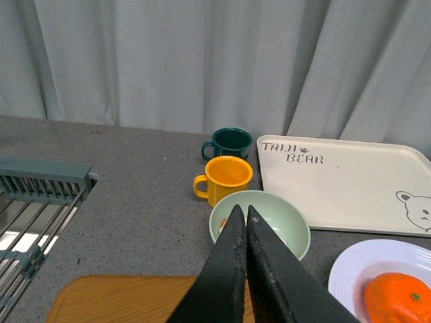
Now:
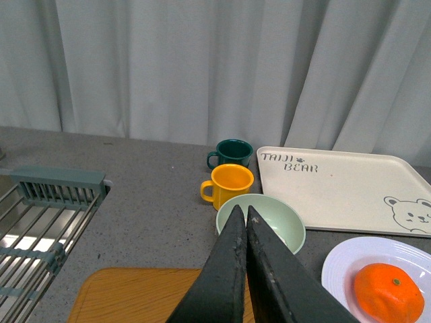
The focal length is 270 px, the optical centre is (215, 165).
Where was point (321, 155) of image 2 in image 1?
[327, 144]
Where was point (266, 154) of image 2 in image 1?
[267, 143]
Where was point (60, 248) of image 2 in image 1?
[38, 251]
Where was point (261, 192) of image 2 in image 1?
[261, 187]
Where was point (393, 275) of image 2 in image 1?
[411, 288]
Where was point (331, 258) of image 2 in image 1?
[339, 264]
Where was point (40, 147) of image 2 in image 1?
[21, 136]
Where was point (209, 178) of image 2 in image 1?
[204, 172]
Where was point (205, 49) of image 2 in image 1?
[199, 26]
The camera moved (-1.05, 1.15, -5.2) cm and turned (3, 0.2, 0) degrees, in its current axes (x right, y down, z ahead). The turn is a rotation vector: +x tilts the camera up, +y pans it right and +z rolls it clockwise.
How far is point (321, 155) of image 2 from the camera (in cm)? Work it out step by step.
Match in image 1: (327, 144)
Lens distortion: small
Without the rotation = (327, 144) rotated by (-3, -0.2, 0) degrees = (326, 158)
Parallax in x = 326 - 321 = 5 px, too small to triangulate
Depth ≈ 68.9 cm
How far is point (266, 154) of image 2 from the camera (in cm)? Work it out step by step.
Match in image 1: (267, 143)
Lens distortion: small
Without the rotation = (267, 143) rotated by (-3, -0.2, 0) degrees = (266, 157)
Parallax in y = 157 - 154 = 3 px, too small to triangulate
Depth ≈ 68.1 cm
